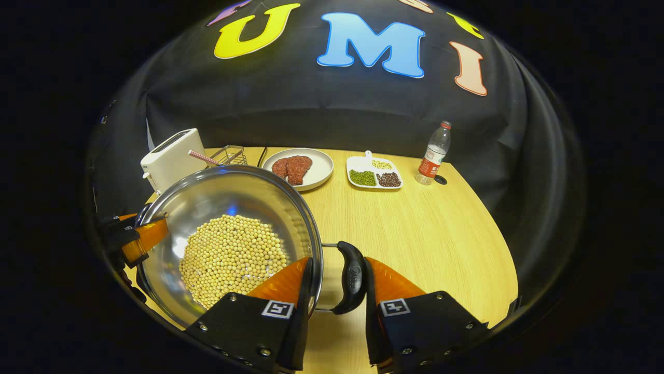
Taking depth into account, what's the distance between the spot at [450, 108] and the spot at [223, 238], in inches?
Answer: It's about 29.7 in.
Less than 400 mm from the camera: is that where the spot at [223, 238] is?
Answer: Yes
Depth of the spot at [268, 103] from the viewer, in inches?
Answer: The camera is 18.2 in from the spot at [268, 103].
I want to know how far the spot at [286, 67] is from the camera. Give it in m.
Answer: I'd say 0.372 m.
